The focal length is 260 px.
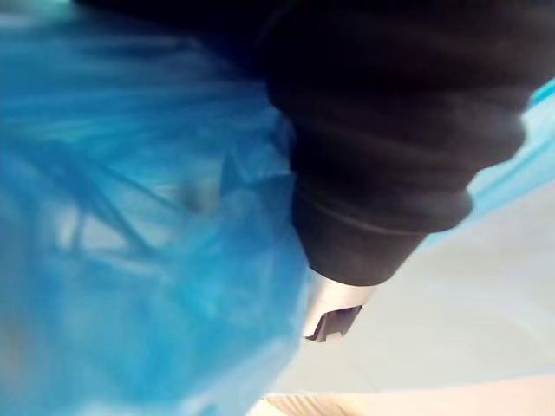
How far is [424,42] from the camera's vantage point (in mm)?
75

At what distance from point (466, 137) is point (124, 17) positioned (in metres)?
0.140

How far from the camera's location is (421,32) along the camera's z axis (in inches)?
2.93

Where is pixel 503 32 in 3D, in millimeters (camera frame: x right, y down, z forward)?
(88, -75, 104)

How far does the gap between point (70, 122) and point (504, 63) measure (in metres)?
0.193

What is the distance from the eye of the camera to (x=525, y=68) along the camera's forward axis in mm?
115

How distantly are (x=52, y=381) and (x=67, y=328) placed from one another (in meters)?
0.020

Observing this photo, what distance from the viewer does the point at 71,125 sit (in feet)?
0.387

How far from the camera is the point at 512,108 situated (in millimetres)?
92

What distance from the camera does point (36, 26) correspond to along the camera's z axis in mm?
96

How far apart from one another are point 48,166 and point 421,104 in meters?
0.148

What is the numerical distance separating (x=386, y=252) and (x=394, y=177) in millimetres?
58

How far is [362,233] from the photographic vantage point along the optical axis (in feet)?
0.381

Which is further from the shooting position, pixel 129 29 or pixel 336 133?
pixel 129 29

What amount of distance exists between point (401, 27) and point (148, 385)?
0.560 feet

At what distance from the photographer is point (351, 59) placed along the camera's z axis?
0.066 meters

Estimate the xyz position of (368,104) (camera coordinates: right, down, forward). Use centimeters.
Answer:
(2.2, -2.9, 6.8)

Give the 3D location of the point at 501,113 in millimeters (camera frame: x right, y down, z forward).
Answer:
(75, -36, 90)

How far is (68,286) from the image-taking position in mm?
114

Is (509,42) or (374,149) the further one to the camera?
(509,42)

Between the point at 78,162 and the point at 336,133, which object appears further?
the point at 78,162
